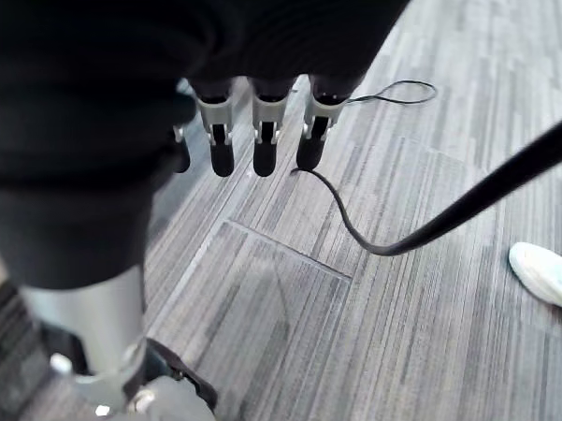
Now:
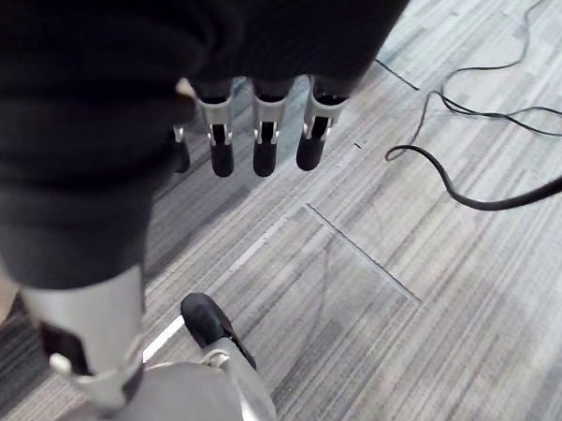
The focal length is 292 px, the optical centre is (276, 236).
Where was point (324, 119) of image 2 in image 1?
on the gripper
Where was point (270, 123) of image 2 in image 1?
on the gripper
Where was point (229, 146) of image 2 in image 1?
on the gripper
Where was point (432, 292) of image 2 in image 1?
on the gripper
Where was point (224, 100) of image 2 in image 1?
on the gripper
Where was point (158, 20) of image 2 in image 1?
on the gripper
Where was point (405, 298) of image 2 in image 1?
on the gripper
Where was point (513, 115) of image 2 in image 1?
on the gripper
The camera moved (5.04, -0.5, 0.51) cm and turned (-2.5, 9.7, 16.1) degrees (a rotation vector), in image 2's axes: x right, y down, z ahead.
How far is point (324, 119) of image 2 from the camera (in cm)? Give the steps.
In image 1: it moves with the camera, so can't triangulate
Estimated depth ≈ 16.2 cm
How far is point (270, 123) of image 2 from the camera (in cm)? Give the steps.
In image 1: it moves with the camera, so can't triangulate
Estimated depth ≈ 16.3 cm
